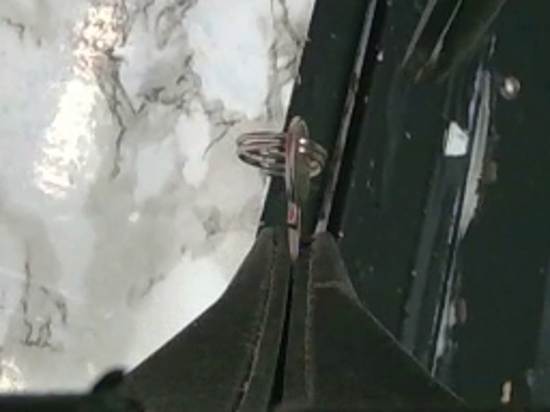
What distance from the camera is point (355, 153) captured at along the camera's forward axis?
0.36 metres

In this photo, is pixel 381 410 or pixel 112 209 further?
pixel 112 209

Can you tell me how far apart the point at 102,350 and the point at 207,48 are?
117 millimetres

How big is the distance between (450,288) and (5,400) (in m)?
0.35

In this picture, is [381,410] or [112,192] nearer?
[381,410]

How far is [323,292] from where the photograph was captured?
0.370ft

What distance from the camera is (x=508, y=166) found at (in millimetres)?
397

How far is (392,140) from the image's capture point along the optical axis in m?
0.36

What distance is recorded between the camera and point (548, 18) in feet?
1.37

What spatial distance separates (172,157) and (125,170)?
0.062 ft

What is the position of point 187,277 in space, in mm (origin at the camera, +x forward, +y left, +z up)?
(312, 31, -26)

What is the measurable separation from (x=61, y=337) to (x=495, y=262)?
20.1 centimetres

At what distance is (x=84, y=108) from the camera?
0.29 meters

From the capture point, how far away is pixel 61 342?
0.29 m

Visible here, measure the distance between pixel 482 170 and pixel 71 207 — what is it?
19.2 cm

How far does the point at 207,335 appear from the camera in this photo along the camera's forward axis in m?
0.10

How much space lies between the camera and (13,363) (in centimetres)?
28.0

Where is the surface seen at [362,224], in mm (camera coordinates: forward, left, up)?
(355, -37, -7)

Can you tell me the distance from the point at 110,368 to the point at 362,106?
149mm

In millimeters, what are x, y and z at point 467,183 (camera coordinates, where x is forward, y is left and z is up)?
(382, -89, 10)
